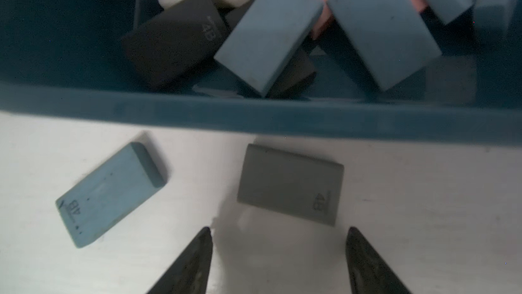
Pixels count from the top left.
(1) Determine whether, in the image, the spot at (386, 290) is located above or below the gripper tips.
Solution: below
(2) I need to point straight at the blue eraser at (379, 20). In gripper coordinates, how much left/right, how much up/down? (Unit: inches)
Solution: right: 1.6 inches and up: 3.2 inches
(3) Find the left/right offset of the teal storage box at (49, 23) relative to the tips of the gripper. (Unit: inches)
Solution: left: 3.3 inches
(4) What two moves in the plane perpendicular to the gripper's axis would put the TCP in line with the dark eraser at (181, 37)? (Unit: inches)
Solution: left: 1.7 inches and up: 3.0 inches
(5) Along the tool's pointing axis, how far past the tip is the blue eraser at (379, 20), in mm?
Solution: approximately 28 millimetres
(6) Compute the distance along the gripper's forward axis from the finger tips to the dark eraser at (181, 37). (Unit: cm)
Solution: approximately 3.7 centimetres
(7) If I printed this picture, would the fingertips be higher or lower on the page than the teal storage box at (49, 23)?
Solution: lower
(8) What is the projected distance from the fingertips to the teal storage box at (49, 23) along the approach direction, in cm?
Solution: approximately 2.2 centimetres
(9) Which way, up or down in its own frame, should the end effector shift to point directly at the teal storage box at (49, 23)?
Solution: up
